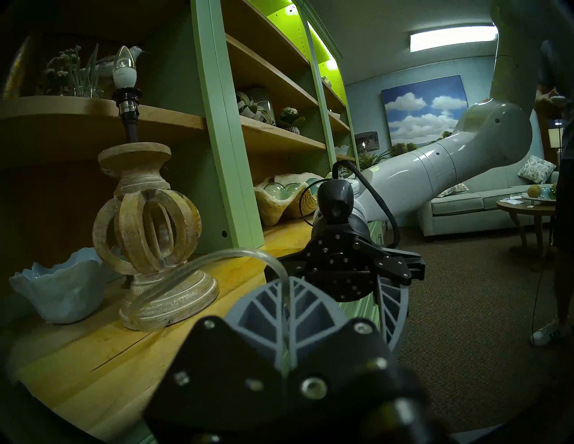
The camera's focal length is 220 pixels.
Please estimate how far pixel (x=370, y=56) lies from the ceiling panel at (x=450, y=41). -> Roughly 40.5 inches.
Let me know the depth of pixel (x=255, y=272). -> Roughly 14.9 inches.
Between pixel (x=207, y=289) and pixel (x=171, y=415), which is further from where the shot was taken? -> Pixel (x=207, y=289).
